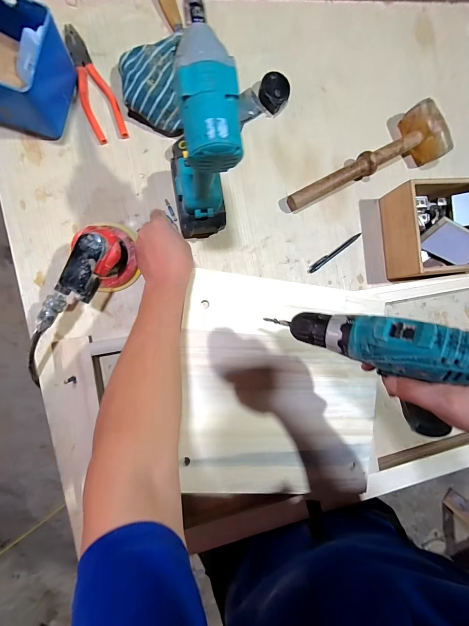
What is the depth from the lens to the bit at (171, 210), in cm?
48.9
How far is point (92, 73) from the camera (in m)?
0.461
